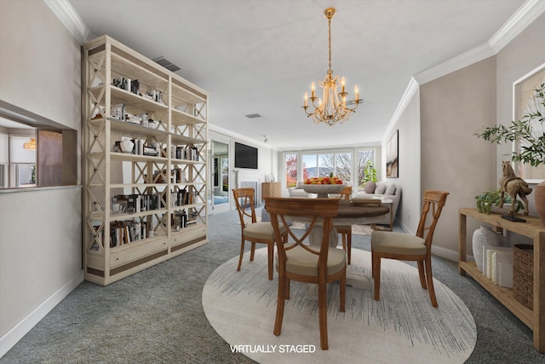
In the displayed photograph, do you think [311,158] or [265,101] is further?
[311,158]

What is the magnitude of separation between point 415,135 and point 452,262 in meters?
1.88

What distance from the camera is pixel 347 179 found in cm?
986

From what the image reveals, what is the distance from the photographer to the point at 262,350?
1294 mm

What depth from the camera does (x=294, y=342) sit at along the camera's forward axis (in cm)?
136

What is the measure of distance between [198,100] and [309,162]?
7.63 meters

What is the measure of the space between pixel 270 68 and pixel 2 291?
10.7ft

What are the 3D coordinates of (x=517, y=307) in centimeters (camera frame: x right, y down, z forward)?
(167, 86, 150)

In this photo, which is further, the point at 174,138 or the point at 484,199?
the point at 174,138

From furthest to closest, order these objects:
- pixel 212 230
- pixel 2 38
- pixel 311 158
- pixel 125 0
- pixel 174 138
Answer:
pixel 311 158 > pixel 212 230 > pixel 174 138 > pixel 125 0 > pixel 2 38

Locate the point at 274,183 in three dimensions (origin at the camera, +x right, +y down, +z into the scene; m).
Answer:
(0.09, 0.07, 9.12)

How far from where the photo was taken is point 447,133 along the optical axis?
286 cm

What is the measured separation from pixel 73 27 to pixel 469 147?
442cm

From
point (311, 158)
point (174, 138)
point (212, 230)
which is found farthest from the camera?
point (311, 158)

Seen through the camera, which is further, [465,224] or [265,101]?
[265,101]

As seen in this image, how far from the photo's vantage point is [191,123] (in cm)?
346

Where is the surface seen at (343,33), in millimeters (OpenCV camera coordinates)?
(742, -1546, 2287)

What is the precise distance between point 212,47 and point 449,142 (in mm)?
3176

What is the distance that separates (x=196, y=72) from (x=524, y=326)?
413 cm

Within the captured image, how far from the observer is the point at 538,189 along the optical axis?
144cm

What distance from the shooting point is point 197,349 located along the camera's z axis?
4.28 ft

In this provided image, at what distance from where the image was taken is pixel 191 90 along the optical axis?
320 cm

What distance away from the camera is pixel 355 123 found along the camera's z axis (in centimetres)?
601
